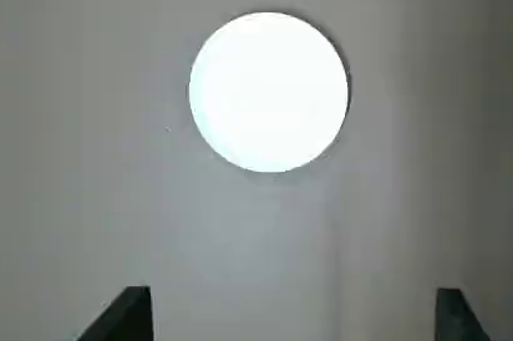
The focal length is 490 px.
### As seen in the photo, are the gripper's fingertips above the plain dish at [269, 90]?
No.

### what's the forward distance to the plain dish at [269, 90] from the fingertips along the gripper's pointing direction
42.8 cm.

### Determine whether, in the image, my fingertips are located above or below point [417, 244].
Below.

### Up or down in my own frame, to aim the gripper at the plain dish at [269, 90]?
Up.

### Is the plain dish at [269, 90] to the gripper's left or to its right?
Left.

